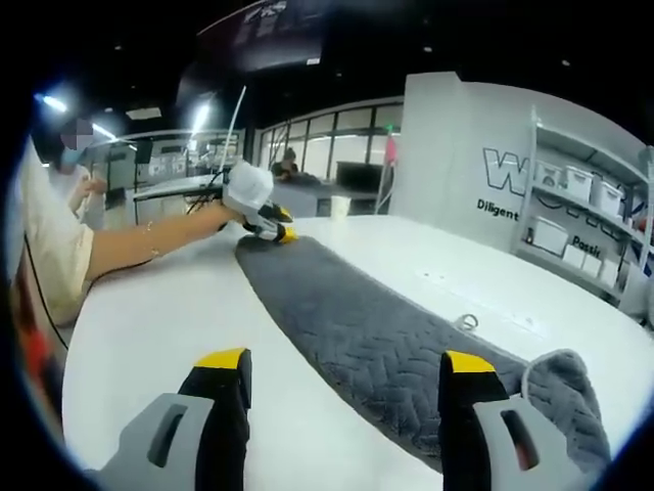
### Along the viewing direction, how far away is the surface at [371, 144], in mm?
3579 millimeters.

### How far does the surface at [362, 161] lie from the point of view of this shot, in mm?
3788 millimeters.

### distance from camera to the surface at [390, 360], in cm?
18.4 centimeters.

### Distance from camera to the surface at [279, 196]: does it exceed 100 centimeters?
Yes.

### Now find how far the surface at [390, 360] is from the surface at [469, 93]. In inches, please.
119.9 inches.

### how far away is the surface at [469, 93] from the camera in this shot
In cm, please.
174.0 centimeters.

